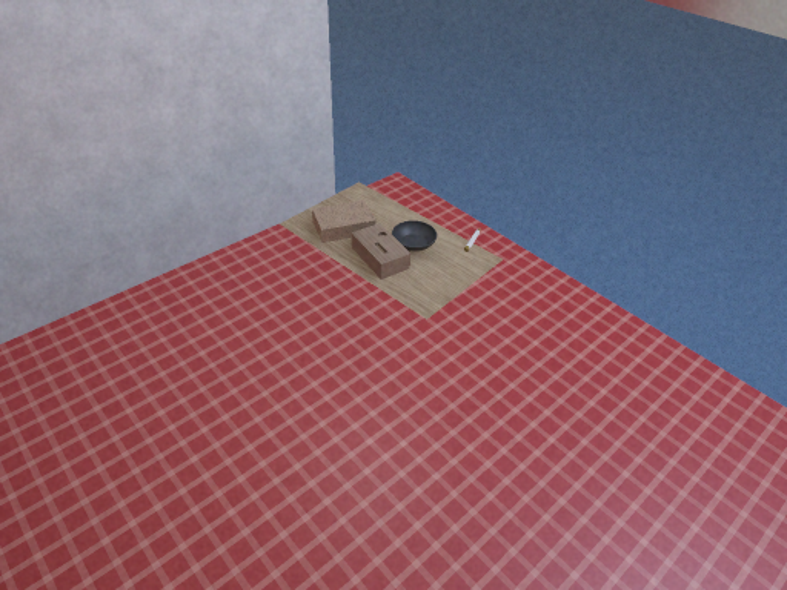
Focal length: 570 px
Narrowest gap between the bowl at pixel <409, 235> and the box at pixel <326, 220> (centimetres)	4.1
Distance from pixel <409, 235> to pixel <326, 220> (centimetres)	17.7
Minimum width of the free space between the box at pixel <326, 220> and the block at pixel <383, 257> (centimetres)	1.9
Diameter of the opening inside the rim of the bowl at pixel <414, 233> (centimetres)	8.9
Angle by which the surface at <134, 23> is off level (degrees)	90
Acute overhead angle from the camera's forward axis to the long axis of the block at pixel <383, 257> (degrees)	34
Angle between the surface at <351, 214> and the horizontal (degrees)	0
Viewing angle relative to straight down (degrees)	48
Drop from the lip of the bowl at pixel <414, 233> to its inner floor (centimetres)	2.1
